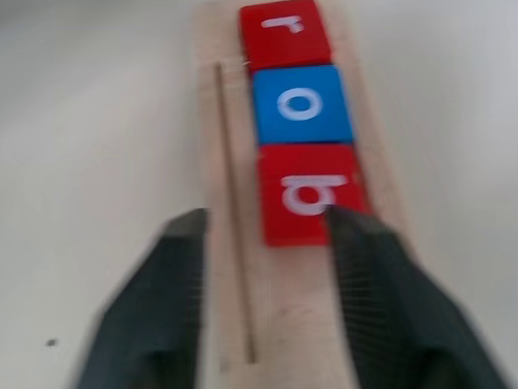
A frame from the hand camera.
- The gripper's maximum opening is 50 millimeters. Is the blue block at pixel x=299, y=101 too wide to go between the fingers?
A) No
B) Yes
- A
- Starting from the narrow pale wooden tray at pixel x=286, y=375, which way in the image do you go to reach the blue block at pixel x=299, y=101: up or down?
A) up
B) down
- A
